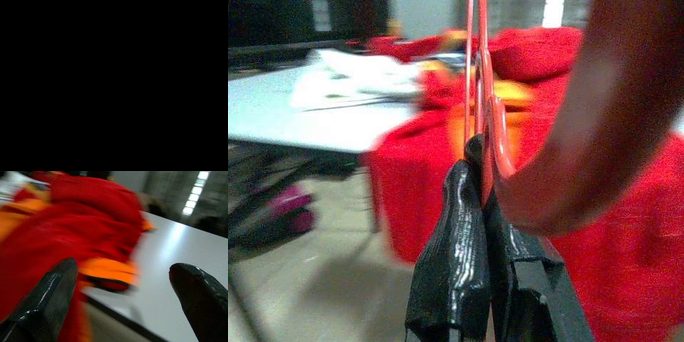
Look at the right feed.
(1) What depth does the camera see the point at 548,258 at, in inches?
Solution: 2.4 in
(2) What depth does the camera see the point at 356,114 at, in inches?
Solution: 15.6 in
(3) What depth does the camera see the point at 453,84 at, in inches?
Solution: 12.8 in
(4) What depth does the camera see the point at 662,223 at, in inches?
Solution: 8.1 in
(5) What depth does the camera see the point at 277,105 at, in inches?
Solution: 16.8 in
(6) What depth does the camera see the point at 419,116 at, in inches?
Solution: 11.6 in
